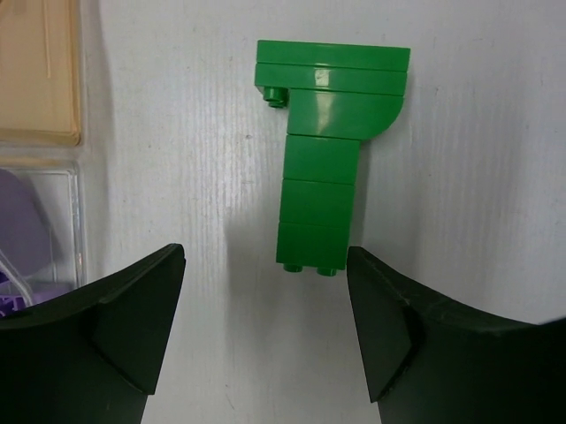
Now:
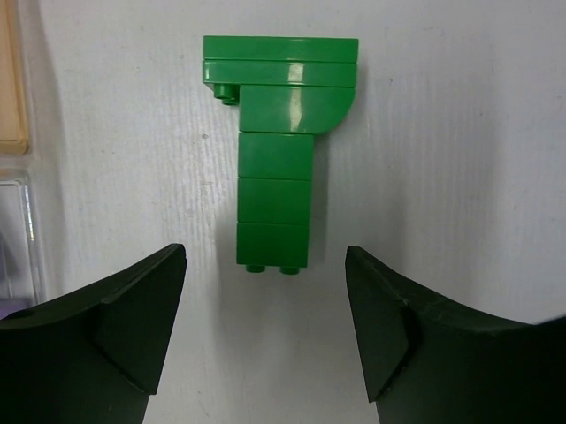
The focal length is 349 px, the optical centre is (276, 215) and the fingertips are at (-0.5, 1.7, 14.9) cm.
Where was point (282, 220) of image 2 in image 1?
[323, 222]
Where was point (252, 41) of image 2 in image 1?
[304, 46]
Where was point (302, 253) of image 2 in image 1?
[341, 256]
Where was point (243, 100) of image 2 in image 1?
[292, 103]
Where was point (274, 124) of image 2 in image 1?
[321, 128]
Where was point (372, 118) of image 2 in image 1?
[415, 126]
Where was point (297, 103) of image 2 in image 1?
[345, 109]
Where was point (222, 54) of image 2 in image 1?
[274, 58]
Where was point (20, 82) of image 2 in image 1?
[77, 78]
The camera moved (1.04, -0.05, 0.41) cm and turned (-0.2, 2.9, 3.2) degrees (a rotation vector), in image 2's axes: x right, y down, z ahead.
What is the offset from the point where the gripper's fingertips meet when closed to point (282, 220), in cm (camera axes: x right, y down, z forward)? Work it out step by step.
Same point in image 1: (323, 222)
Lens distortion: small
With the camera's turn undone = (323, 222) rotated by (0.2, -2.9, -3.2) degrees = (305, 219)
Disparity in x = 305 − 282 = 23 px
Pixels from centre = 305 − 276 = 29 px
Depth = (focal length × move right − pixels from centre × move ahead) / disparity = (349 × 1.04 − 29 × 0.41) / 23 = (362.96 − 11.89) / 23 = 351.07 / 23 = 15.3 cm
Right of the camera = (x − centre x) × depth / focal length = (282 − 276) × 15.3 / 349 = 0.3 cm
Down from the camera = (y − centre y) × depth / focal length = (220 − 215) × 15.3 / 349 = 0.2 cm
Offset = (right, down, depth) − fingertips = (0.3, 0.2, 15.3) − (-0.5, 1.7, 14.9) = (0.8, -1.5, 0.4) cm
Would the fingertips close on that exact spot? maybe
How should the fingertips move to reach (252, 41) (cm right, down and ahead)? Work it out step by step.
Same point in image 1: (304, 46)
Lens distortion: small
With the camera's turn undone = (304, 46) rotated by (0.2, -2.9, -3.2) degrees = (277, 44)
Disparity in x = 277 − 252 = 25 px
Pixels from centre = 277 − 276 = 1 px
Depth = (focal length × move right − pixels from centre × move ahead) / disparity = (349 × 1.04 − 1 × 0.41) / 25 = (362.96 − 0.41) / 25 = 362.55 / 25 = 14.5 cm
Right of the camera = (x − centre x) × depth / focal length = (252 − 276) × 14.5 / 349 = -1.0 cm
Down from the camera = (y − centre y) × depth / focal length = (41 − 215) × 14.5 / 349 = -7.2 cm
Offset = (right, down, depth) − fingertips = (-1.0, -7.2, 14.5) − (-0.5, 1.7, 14.9) = (-0.5, -8.9, -0.4) cm
Would the fingertips close on that exact spot? no
